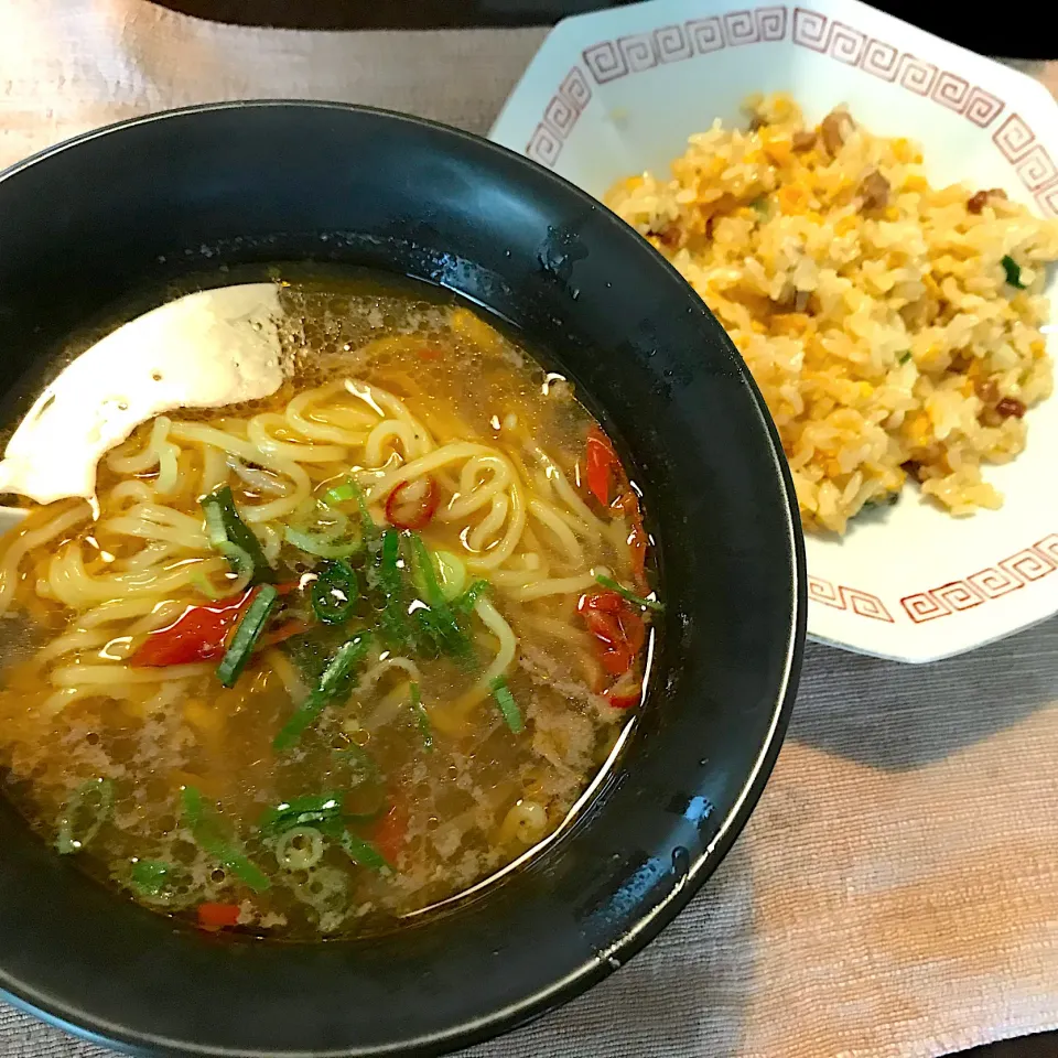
the red chili slice @ [204, 632] actual length ... 39 mm
distance camera to the red chili slice @ [204, 632] ... 317 mm
breadth of the red chili slice @ [204, 632] ... 12 mm
